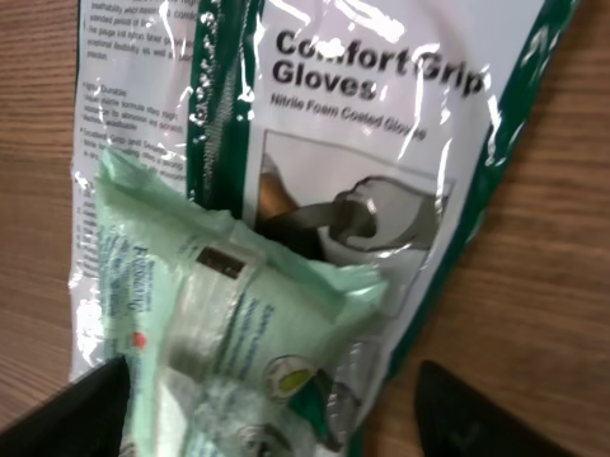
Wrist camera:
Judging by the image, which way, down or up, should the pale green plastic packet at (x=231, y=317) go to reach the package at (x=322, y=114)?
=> Up
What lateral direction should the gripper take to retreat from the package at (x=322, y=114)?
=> Left
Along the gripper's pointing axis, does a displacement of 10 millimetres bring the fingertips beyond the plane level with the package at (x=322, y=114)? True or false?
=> False
